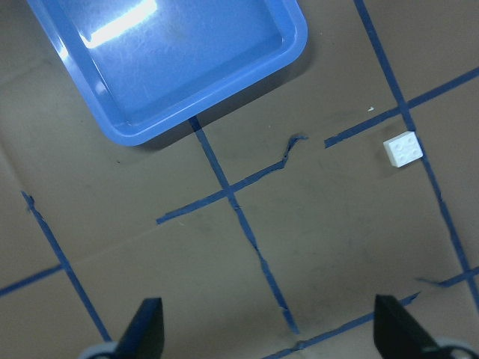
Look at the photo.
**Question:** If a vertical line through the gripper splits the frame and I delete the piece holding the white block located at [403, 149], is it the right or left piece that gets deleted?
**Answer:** right

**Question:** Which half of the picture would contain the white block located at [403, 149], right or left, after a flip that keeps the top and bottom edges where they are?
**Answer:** left

